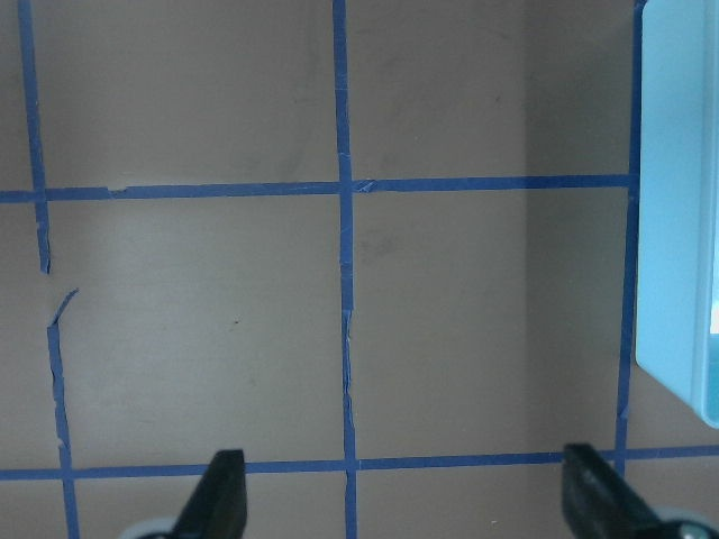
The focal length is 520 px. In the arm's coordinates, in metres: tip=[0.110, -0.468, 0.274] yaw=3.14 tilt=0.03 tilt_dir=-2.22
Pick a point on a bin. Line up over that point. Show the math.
Bin: pixel (673, 224)
Where the gripper would land: (372, 314)
Error right in the picture ≈ 0.221 m
Error up in the picture ≈ 0.072 m
Picture right, in the arm's axes = (cos(yaw), sin(yaw)) = (cos(3.14), sin(3.14)) = (-1.000, 0.002)
Picture up, in the arm's axes = (-sin(yaw), cos(yaw)) = (-0.002, -1.000)
Move = error right × picture right + error up × picture up = 0.221 × (-1.000, 0.002) + 0.072 × (-0.002, -1.000) = (-0.221, -0.072) m
Goal = tip + move = (0.110, -0.468) + (-0.221, -0.072) = (-0.111, -0.540) m
Distance to move = √((-0.221)² + (-0.072)²) = 0.232 m
Lined up to begin with (within 0.02 m)? 0.232 ≥ 0.02, so no
